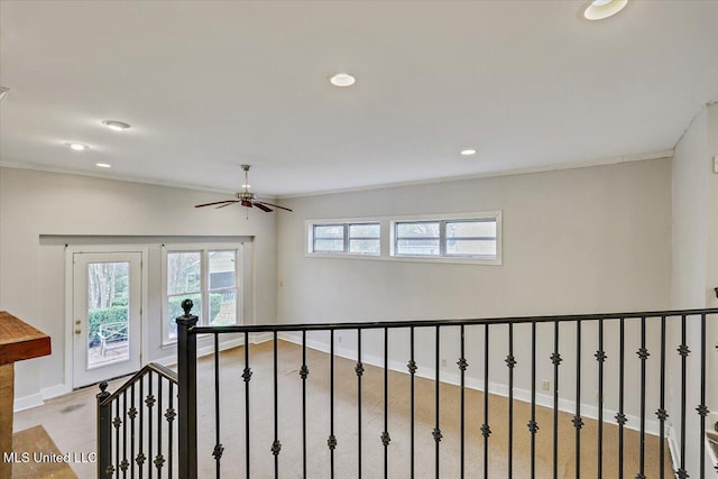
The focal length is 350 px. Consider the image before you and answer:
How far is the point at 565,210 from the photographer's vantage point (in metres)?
4.15

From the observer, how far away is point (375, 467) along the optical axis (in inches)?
126

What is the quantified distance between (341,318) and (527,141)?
423 cm

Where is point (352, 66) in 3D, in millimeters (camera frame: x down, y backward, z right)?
(-902, -1819, -32)

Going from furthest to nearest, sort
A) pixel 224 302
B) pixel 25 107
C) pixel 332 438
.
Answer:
pixel 224 302 → pixel 25 107 → pixel 332 438

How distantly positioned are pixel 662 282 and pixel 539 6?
3.59 m

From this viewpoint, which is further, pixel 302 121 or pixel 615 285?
pixel 615 285

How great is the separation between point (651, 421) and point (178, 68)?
211 inches

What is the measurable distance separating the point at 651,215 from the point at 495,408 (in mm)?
2758

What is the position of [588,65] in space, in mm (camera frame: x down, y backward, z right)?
(-896, -1795, 1182)

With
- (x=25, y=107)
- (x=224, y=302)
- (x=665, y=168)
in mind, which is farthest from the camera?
(x=224, y=302)

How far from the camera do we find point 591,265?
3984mm

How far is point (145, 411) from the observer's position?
4133mm

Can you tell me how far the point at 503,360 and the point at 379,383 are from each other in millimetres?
1720

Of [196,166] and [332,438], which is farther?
[196,166]

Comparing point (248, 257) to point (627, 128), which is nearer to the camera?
point (627, 128)

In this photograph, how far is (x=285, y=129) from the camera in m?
2.87

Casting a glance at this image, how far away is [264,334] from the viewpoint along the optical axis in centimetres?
720

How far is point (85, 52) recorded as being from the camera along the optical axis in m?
1.67

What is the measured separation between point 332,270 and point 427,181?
7.86ft

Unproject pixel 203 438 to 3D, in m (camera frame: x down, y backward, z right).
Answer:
(2.08, -3.64, -1.62)

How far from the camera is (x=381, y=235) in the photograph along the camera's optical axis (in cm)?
577

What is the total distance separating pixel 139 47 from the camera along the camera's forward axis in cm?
163
